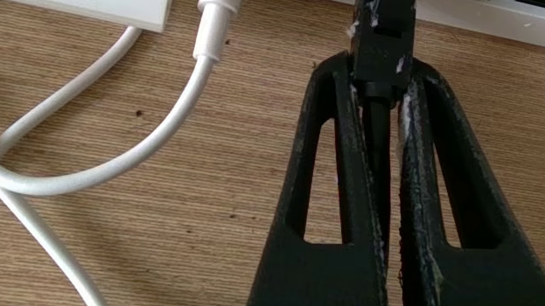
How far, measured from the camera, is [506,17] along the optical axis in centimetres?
12.9

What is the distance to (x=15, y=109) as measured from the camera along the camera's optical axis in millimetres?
122

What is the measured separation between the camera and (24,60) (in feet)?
0.407

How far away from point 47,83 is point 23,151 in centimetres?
1.5

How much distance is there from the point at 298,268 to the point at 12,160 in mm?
70

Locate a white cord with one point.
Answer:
(35,185)

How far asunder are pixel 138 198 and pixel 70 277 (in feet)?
0.064

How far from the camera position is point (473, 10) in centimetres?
12.8

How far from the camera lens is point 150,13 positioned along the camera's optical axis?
10.4 cm

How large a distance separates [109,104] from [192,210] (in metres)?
0.029

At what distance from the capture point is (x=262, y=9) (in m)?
0.135

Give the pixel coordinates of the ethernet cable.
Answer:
(384, 38)

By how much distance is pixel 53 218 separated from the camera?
11.9cm

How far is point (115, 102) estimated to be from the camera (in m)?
0.126

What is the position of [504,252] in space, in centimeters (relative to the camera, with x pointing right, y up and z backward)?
(3.3, -1.4, -7.9)

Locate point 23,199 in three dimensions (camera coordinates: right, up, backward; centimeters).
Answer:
(-4.8, -0.9, -11.5)
